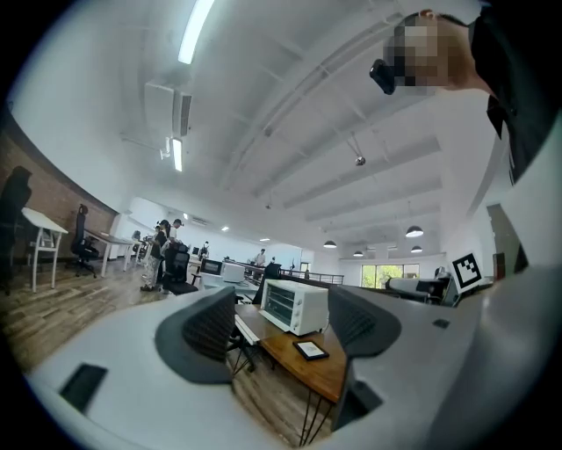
Q1. Estimate the distance from the camera to the oven at pixel (294, 307).
A1. 2.1 feet

Q2. Estimate the distance from the camera to the door at pixel (247, 329).
A2. 2.0 feet

Q3. Estimate the distance from the camera to the point at (381, 118).
A3. 5.0 feet

Q4. Estimate the distance from the camera to the point at (262, 324).
A4. 2.3 feet

Q5. Estimate the distance from the camera to the point at (275, 228).
A5. 17.4 feet

Q6. Estimate the distance from the camera to the point at (362, 216).
A6. 16.1 feet

